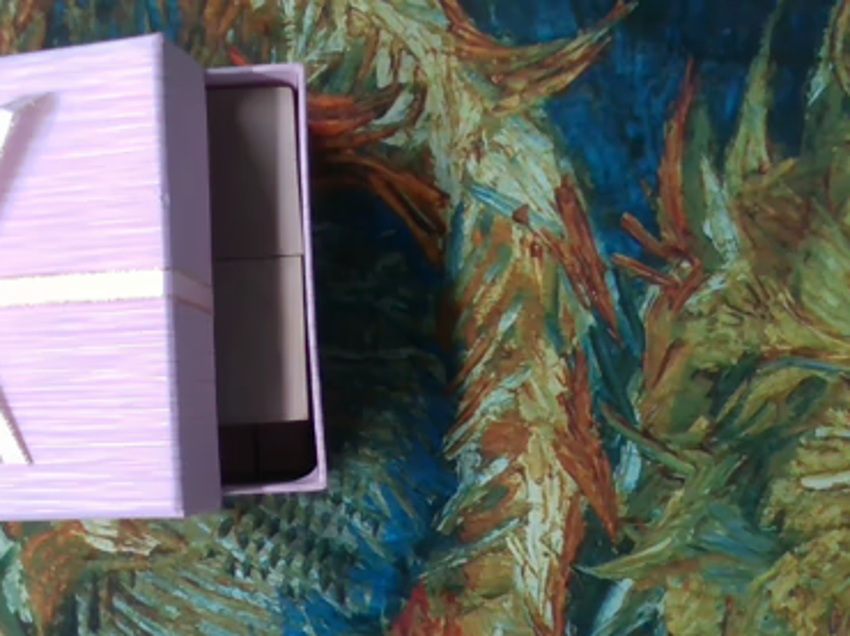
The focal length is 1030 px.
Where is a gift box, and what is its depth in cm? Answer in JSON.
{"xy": [37, 214], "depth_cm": 33.3}
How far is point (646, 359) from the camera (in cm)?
43.1
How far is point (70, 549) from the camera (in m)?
0.426
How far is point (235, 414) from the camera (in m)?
0.364
